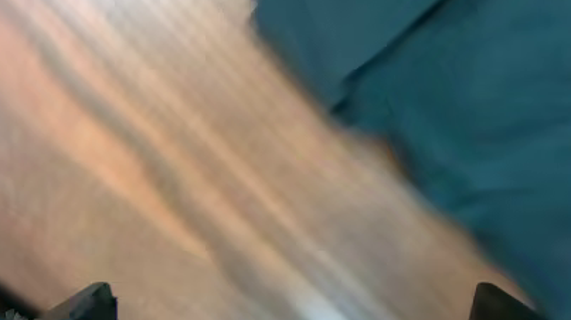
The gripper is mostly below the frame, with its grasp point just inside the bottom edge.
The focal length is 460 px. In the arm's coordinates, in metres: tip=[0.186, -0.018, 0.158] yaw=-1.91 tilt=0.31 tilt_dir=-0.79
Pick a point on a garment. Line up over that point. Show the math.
Garment: at (509, 23)
Spot straight below the gripper: (252, 150)
Gap right in the picture ≈ 0.150 m
Gap up in the picture ≈ 0.075 m
Picture right, in the arm's axes = (cos(yaw), sin(yaw)) = (cos(-1.91), sin(-1.91)) = (-0.333, -0.943)
Picture up, in the arm's axes = (-sin(yaw), cos(yaw)) = (0.943, -0.333)
Move = gap right * picture right + gap up * picture up = 0.150 * (-0.333, -0.943) + 0.075 * (0.943, -0.333) = (0.021, -0.166) m
Target = tip + move = (0.186, -0.018) + (0.021, -0.166) = (0.207, -0.184) m
Length of the move = sqrt(0.021^2 + (-0.166)^2) = 0.167 m
Lined up to begin with (within 0.02 m)? 0.167 >= 0.02, so no
